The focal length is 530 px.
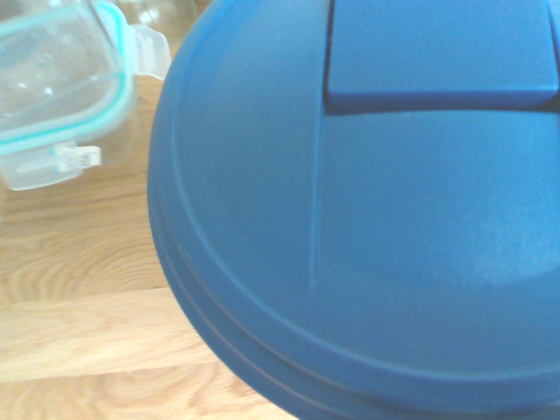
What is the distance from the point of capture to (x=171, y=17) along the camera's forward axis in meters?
0.462

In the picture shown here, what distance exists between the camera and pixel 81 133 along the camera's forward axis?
0.344 m

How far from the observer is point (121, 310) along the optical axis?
0.344 meters

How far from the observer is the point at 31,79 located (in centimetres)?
36.3

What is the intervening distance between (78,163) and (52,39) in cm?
9.4

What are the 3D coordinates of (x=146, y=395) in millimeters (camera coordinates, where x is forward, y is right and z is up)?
(316, -79, -109)

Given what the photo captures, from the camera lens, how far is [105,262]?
363 mm

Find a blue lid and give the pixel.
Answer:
(367, 219)

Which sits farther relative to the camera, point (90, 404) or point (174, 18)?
point (174, 18)

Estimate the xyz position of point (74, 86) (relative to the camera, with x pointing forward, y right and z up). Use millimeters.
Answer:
(357, -137, 84)

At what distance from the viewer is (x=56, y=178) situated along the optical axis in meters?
0.352

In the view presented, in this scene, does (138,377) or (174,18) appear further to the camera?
(174,18)

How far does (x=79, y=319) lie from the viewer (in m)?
0.344

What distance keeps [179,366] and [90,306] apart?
7.5 centimetres

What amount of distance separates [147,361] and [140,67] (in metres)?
0.198

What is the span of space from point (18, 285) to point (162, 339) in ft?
0.364

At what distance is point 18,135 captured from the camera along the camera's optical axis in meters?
0.335
